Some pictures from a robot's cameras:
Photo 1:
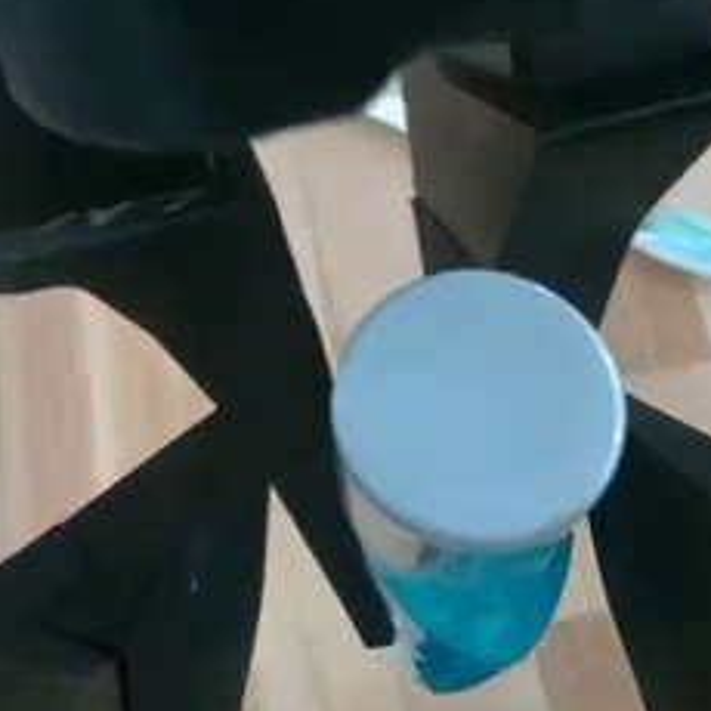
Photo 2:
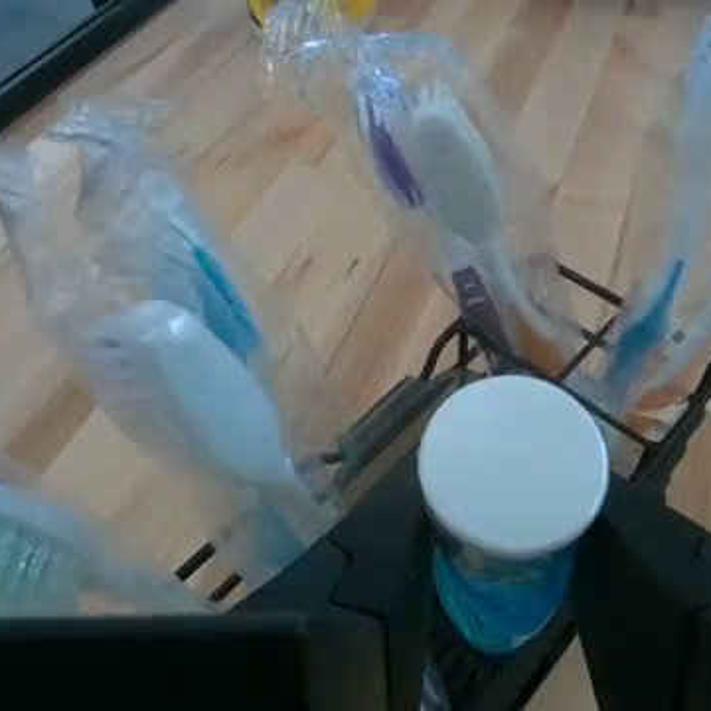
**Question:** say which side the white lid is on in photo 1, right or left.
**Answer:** right

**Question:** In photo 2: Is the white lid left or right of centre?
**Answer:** right

